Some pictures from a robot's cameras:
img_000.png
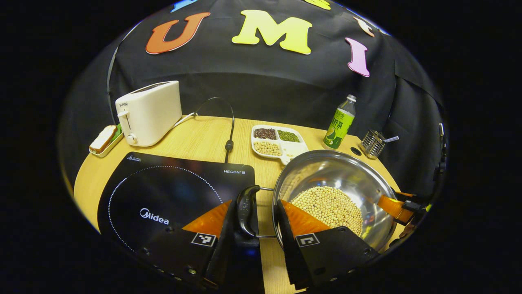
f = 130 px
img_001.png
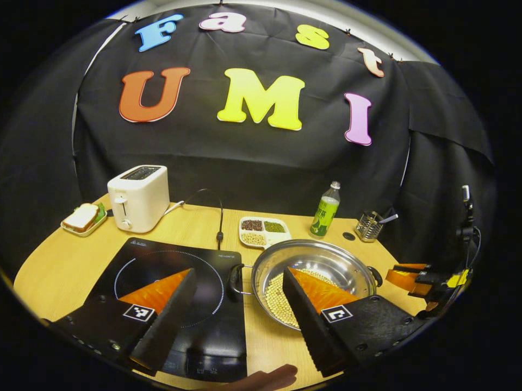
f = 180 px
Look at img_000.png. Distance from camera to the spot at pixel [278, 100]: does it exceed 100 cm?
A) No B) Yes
A
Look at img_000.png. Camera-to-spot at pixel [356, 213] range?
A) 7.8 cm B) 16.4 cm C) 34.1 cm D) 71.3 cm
B
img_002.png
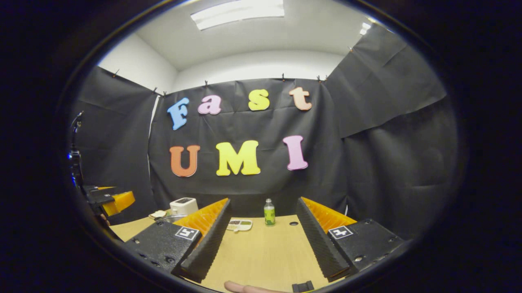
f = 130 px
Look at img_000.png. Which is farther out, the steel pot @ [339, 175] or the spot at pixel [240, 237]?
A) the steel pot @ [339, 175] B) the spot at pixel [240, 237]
A
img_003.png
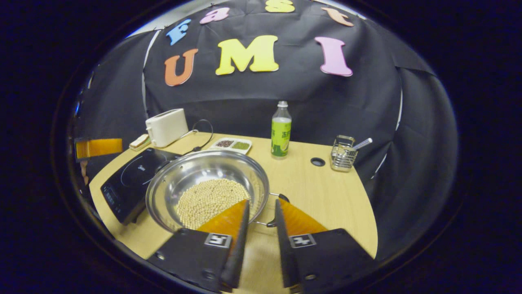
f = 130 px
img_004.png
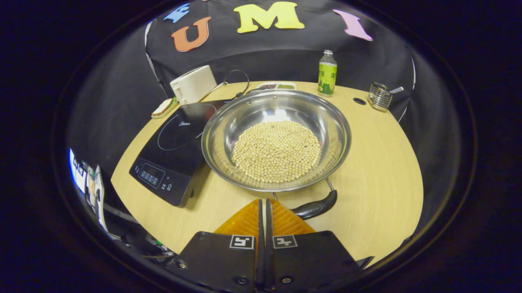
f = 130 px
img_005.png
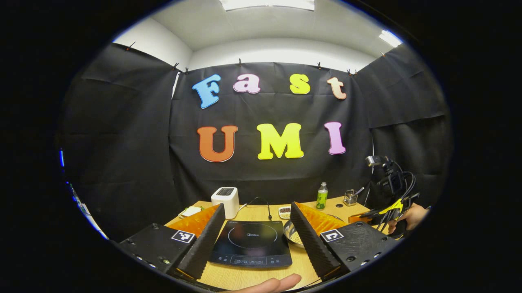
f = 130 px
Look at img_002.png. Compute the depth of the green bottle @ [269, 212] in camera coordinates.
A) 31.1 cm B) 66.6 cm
B
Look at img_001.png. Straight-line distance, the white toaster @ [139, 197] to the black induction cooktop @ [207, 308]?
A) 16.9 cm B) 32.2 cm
B
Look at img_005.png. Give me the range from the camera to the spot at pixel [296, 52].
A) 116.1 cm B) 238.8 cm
A
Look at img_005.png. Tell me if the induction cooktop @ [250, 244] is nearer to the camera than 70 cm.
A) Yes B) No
A
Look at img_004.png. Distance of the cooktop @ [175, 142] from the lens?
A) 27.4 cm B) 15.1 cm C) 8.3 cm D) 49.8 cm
A
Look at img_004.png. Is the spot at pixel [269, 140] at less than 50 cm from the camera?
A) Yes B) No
A
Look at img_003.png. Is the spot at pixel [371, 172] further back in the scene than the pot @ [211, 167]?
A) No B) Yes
B
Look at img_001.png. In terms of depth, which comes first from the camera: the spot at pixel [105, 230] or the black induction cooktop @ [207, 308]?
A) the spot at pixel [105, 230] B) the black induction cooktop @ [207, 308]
B
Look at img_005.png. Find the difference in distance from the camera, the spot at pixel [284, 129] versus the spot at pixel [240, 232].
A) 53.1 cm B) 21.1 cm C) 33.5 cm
A
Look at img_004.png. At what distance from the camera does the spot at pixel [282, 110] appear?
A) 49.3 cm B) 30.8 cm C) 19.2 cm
B
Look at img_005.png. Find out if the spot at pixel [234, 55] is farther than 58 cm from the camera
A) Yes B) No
A
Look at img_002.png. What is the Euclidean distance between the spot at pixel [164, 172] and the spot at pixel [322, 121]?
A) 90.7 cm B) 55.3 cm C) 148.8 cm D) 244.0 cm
C
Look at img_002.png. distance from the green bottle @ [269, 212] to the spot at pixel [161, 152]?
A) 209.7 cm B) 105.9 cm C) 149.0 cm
B
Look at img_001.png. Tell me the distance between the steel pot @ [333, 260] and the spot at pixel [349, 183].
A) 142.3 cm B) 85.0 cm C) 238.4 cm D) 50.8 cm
D
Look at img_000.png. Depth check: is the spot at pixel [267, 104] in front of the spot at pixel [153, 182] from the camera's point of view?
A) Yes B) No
B
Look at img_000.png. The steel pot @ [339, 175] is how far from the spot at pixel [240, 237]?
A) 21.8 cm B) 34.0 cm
A
